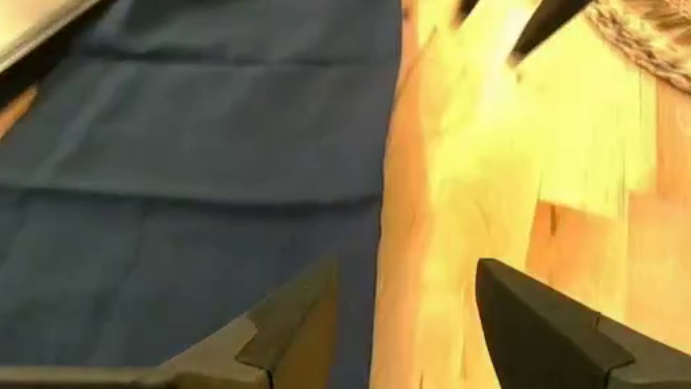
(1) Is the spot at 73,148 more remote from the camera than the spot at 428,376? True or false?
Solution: True
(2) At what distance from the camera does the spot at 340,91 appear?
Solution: Estimated at 27.4 cm.
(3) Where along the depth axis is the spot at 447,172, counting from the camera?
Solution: Around 22.7 cm.
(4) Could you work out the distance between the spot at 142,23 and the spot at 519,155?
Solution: I'd say 27.4 cm.
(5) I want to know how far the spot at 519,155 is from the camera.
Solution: Estimated at 23.3 cm.
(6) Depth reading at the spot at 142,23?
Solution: Maybe 32.2 cm.
